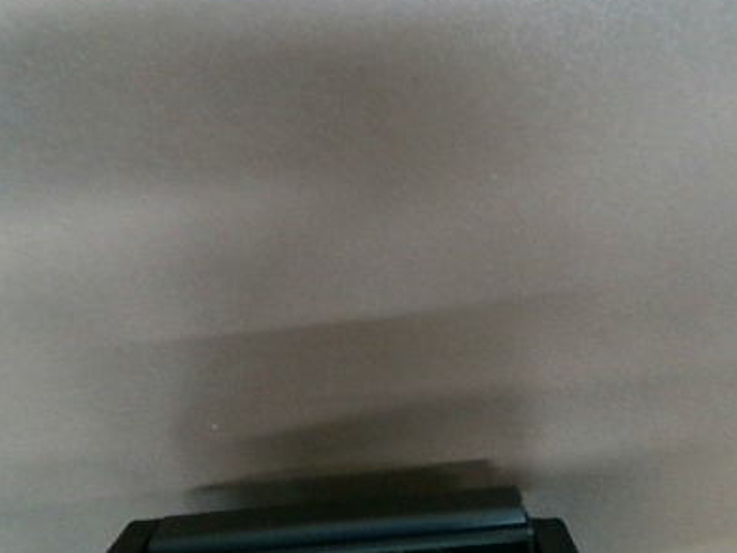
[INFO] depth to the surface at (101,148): 0.130 m.
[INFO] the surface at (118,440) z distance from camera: 0.150 m.
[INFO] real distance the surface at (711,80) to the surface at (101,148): 0.107 m.
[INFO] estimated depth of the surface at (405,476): 0.151 m.
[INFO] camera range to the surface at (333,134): 0.128 m.
